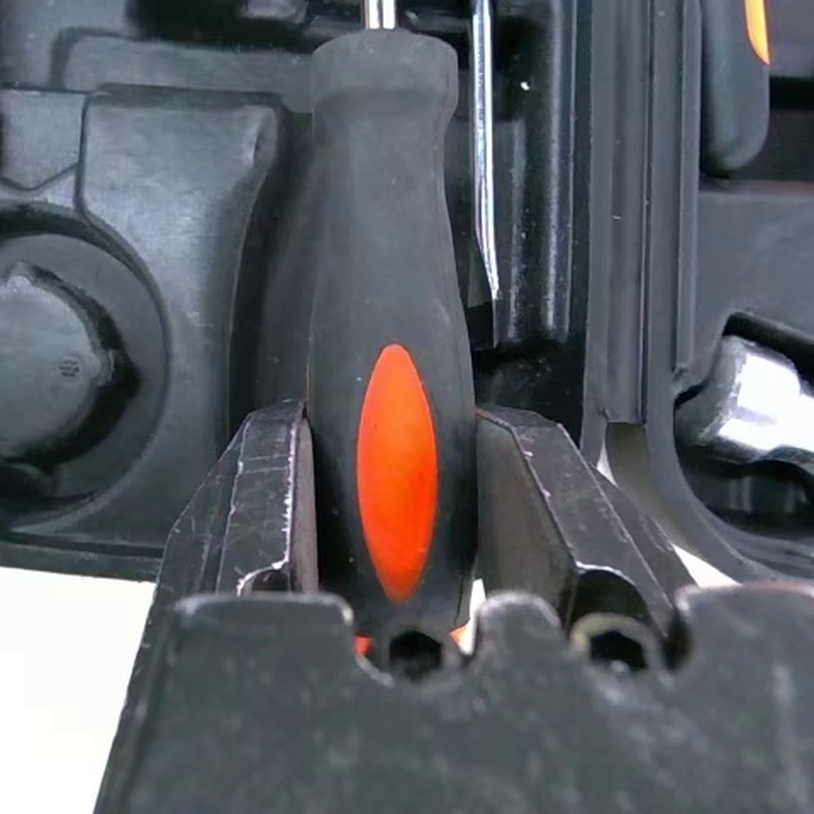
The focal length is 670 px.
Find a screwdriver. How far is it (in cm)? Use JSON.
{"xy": [384, 389], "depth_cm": 8.4}
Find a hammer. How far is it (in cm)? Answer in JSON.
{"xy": [789, 424], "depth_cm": 12.4}
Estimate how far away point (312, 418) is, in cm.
8.8
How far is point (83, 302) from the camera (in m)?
0.119
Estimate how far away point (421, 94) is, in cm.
8.9
